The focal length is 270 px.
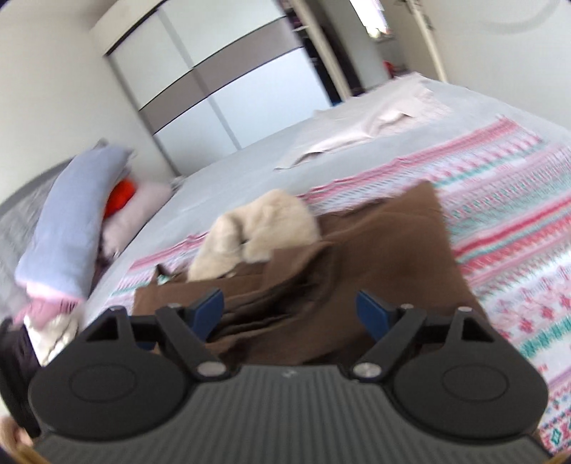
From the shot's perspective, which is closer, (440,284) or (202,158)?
(440,284)

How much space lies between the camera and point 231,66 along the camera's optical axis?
1.751m

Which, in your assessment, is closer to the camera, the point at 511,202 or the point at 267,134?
the point at 511,202

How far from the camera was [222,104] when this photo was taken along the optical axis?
1949 millimetres

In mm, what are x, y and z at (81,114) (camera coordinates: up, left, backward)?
(917, 1610, -1437)

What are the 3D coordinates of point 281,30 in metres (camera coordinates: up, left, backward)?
(1.494, 0.056, -1.556)

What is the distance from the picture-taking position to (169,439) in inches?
1.32

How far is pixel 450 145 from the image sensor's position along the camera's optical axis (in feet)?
1.502

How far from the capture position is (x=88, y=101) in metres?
1.514

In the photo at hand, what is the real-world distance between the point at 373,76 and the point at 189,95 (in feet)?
8.135

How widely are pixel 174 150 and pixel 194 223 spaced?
5.910ft

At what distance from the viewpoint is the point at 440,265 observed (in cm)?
21.9

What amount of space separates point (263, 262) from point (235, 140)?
1.953 metres

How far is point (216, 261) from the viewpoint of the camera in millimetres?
441

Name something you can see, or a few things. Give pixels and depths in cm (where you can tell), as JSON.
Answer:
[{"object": "grey bed", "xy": [250, 161]}, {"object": "pale cloth", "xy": [364, 125], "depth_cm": 69.5}, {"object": "white sliding wardrobe", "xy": [228, 93], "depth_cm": 188.6}]

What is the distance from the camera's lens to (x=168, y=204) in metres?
1.254

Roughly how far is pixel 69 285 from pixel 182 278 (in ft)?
2.233

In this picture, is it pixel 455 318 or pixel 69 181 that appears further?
pixel 69 181
